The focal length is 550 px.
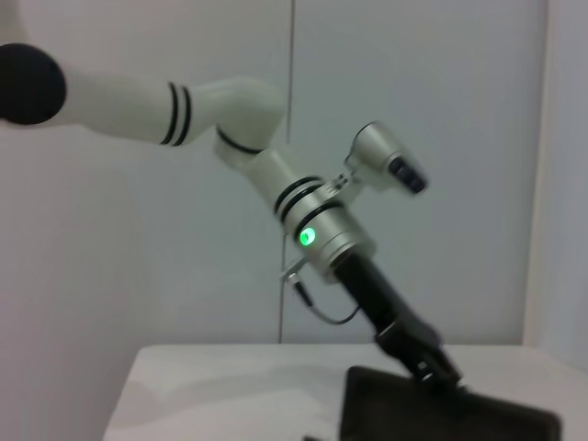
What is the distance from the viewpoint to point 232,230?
0.74m

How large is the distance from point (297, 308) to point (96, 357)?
0.27 m

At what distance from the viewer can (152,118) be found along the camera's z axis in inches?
16.82

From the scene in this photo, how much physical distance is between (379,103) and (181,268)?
1.132 feet

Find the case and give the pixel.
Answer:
(441, 414)

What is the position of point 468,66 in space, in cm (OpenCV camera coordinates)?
(23.0, -21.3, 76.8)

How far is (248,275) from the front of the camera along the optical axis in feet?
2.46

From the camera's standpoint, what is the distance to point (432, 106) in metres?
0.77

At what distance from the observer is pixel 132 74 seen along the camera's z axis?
2.284ft

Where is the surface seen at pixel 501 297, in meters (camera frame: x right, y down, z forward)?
(0.291, 0.109, 0.811)

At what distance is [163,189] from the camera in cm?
71.8

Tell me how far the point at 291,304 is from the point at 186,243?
0.539 ft

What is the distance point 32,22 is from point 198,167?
257mm

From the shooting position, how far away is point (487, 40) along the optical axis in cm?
76.8

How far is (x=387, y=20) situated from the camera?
74.0 centimetres
